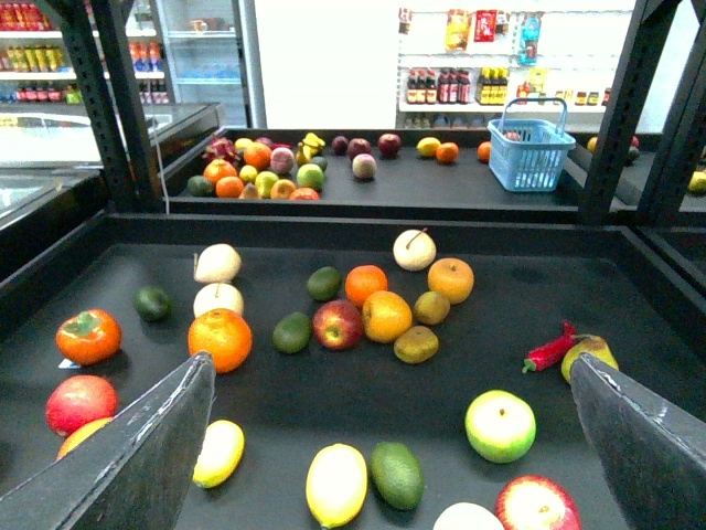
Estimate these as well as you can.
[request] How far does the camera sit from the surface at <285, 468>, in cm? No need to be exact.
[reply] ~55 cm
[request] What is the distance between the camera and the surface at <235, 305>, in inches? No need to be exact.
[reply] ~30 in
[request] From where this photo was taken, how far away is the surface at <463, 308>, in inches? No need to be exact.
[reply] ~33 in
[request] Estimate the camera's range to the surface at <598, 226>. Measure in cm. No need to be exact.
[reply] ~100 cm
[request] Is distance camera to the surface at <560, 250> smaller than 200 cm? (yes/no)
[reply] Yes
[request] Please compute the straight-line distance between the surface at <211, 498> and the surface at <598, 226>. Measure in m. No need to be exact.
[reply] ~0.95 m
